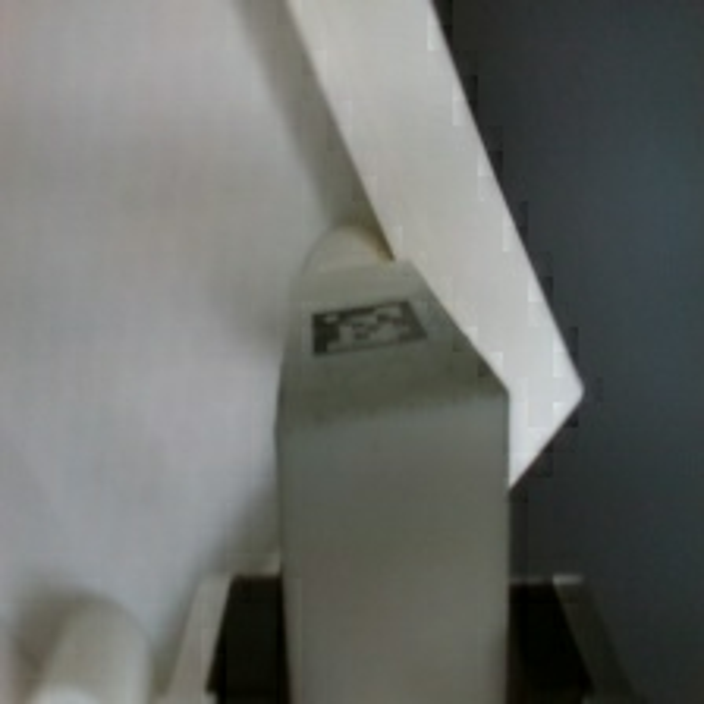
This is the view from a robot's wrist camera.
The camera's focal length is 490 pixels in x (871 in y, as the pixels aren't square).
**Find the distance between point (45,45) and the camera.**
14.2 cm.

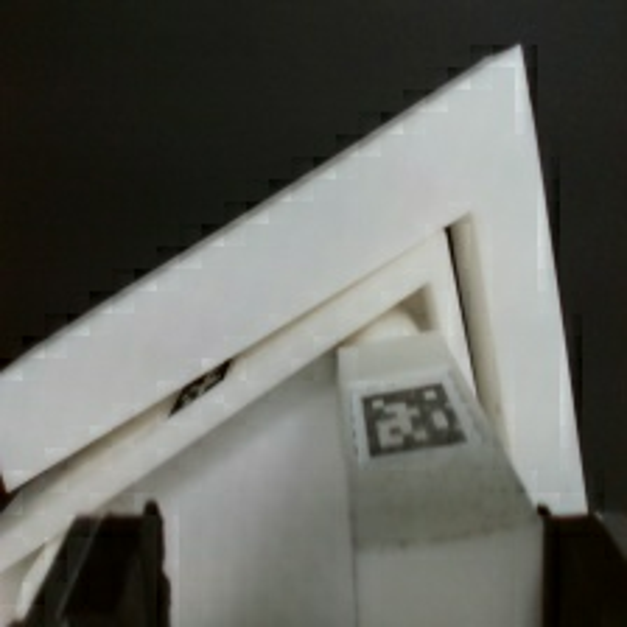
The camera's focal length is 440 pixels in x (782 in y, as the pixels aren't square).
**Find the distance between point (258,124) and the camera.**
15.2 cm.

